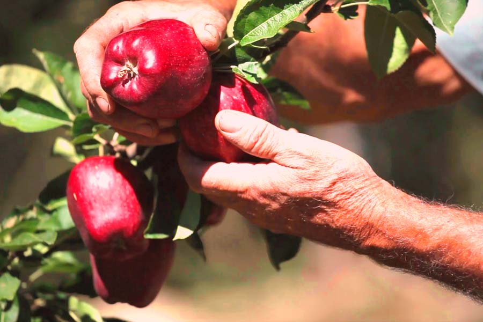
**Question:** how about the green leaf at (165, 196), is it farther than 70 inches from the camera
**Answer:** No.

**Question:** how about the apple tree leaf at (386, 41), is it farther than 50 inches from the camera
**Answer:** No.

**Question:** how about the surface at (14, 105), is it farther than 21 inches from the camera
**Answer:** Yes.

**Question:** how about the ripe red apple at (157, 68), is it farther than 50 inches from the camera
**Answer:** No.

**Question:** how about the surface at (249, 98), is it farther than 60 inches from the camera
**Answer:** No.

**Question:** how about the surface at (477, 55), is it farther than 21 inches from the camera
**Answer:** Yes.

